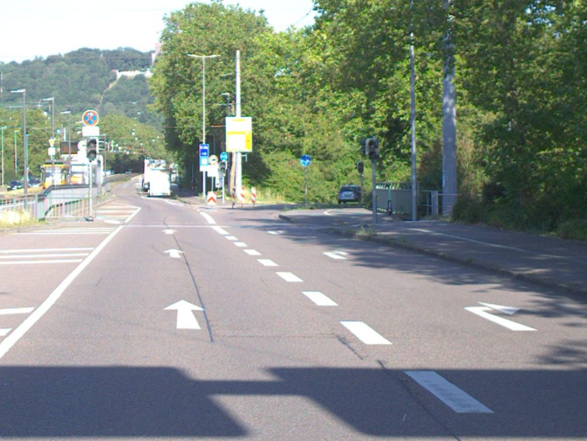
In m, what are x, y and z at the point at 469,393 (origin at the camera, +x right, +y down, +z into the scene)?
(1.30, 1.27, 15.13)

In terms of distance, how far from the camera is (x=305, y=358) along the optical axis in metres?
17.9

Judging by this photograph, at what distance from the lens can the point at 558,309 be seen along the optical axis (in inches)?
1023

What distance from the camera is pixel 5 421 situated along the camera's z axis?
12757 millimetres

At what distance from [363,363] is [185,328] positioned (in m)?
4.33

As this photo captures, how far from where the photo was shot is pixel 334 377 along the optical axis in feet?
53.1

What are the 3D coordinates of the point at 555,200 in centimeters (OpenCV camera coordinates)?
(689, -51, 5390)

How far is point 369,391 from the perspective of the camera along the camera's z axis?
49.3 ft

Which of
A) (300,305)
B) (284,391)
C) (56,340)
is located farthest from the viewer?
(300,305)

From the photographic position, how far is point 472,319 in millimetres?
23592

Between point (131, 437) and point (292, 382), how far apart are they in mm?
3741

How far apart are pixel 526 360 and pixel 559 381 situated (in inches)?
74.1

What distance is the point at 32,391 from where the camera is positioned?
14.5m

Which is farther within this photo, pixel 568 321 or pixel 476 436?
pixel 568 321

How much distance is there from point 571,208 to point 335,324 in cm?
3147

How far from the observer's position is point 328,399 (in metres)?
14.4

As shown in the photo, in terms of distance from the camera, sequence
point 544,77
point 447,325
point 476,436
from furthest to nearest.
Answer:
point 544,77 → point 447,325 → point 476,436

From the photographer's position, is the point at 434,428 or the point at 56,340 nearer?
the point at 434,428

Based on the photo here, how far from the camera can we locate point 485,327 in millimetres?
22563

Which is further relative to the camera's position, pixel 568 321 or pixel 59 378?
pixel 568 321

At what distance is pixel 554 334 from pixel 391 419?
8.33 metres

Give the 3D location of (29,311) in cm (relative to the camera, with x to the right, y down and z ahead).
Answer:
(-305, 104, 2337)

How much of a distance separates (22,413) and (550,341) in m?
8.66
